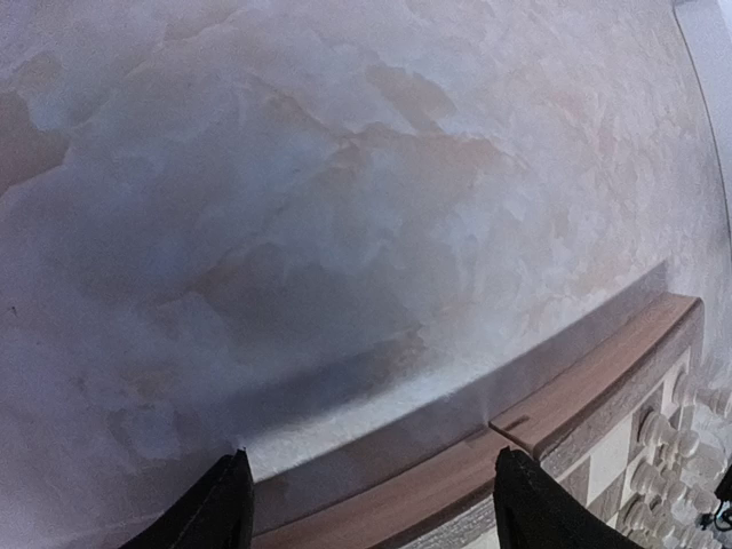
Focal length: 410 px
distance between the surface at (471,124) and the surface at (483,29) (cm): 3.6
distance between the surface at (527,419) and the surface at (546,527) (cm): 6.8
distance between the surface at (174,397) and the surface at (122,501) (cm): 3.7
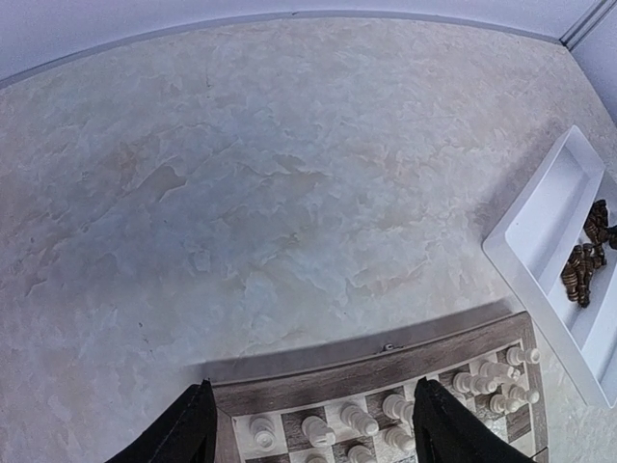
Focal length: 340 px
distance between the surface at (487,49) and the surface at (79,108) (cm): 54.5
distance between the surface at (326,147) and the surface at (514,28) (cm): 51.1
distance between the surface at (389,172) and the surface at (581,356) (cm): 27.3
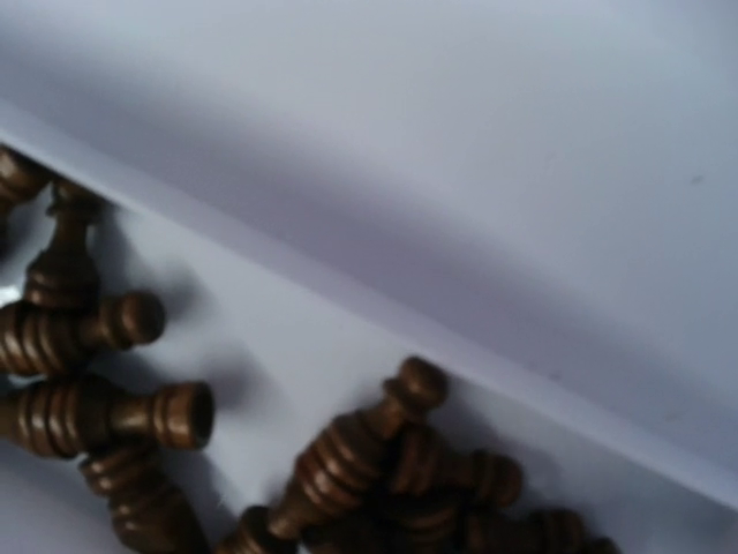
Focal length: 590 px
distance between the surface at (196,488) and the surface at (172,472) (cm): 0.6
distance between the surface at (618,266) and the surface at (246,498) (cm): 9.4
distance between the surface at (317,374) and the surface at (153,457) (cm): 3.8
